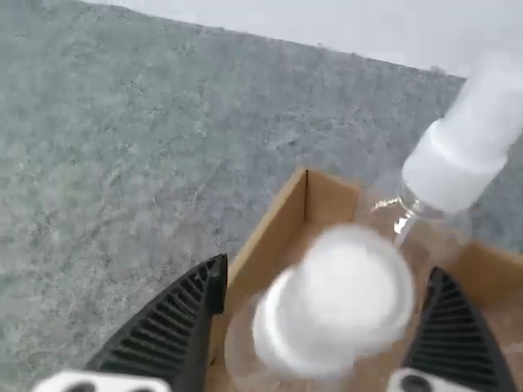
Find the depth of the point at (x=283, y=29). Maybe 342 mm.
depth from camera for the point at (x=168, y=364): Roughly 78 mm.
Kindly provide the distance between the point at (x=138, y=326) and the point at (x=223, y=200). Looks like 165 mm.
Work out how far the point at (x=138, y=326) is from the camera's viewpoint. About 86 mm.
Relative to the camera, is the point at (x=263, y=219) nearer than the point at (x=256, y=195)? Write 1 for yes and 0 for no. 1
